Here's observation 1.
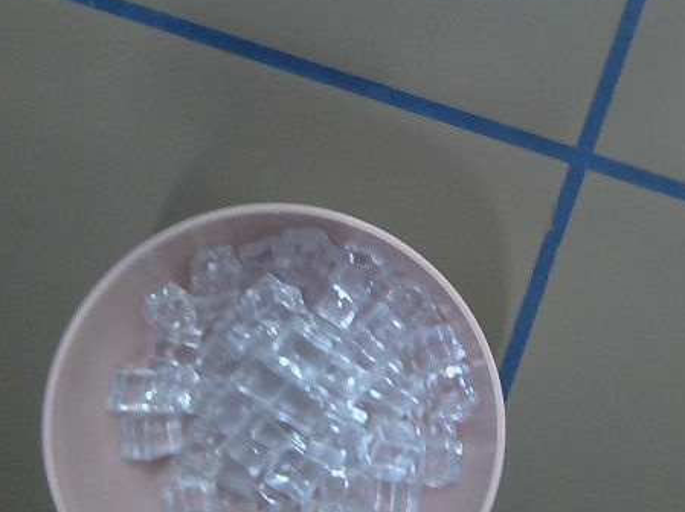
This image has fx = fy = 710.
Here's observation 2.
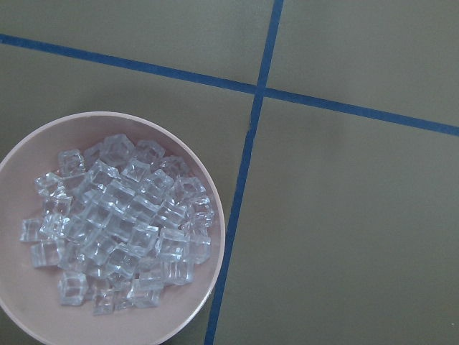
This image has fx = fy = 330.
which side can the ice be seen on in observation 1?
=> Left
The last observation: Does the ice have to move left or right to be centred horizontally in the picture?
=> Right
